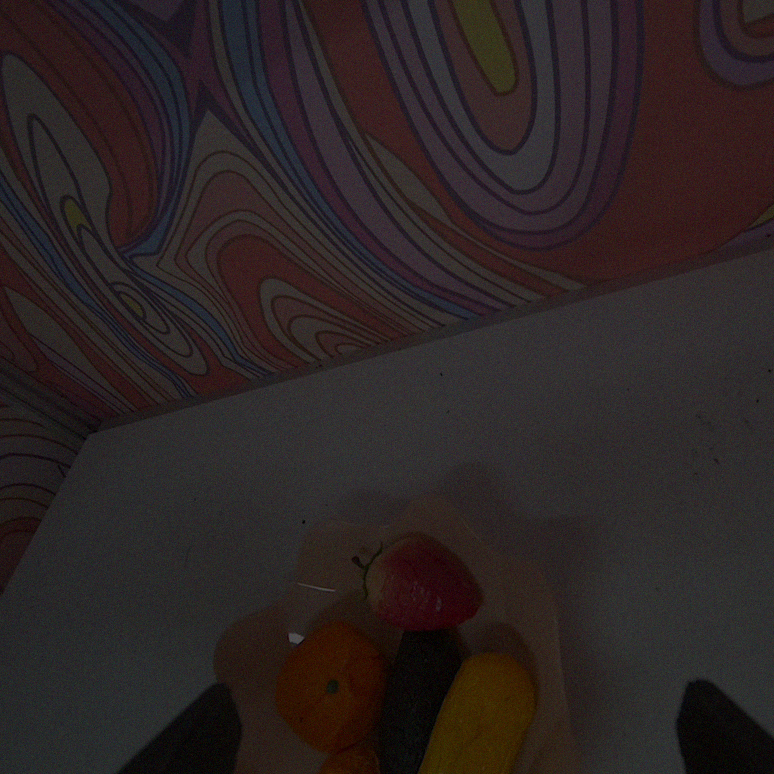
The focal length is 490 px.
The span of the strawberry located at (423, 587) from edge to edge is 0.06 metres.
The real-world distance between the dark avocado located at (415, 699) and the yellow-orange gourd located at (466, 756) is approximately 0.05 metres.
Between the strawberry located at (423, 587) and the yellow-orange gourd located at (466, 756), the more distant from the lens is the strawberry.
